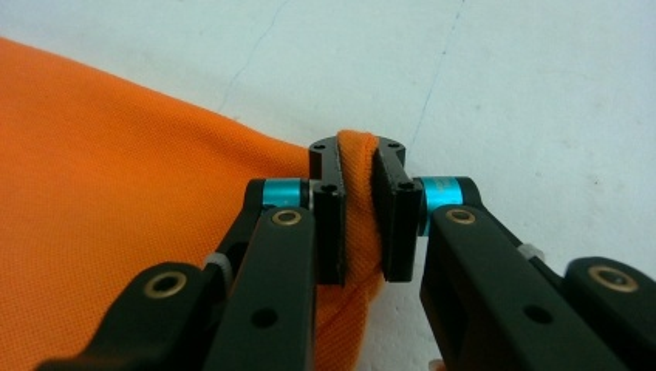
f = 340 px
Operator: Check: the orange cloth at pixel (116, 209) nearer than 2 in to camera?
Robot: No.
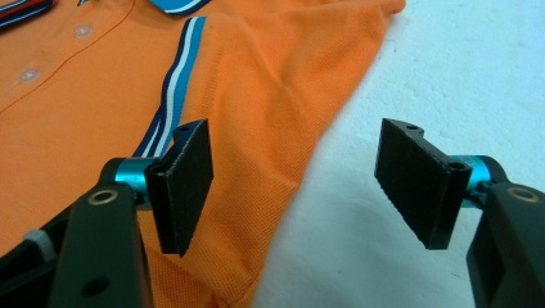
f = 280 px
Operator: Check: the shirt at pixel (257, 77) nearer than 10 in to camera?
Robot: Yes.
